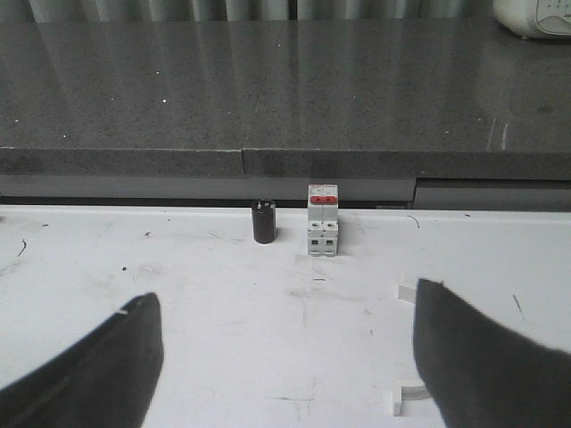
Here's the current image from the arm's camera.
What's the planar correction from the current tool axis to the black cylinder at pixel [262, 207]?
0.030 metres left; 0.118 metres down

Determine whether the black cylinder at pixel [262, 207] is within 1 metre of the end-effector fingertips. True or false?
true

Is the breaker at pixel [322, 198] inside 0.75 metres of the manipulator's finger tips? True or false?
true

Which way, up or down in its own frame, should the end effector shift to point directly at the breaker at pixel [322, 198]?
down

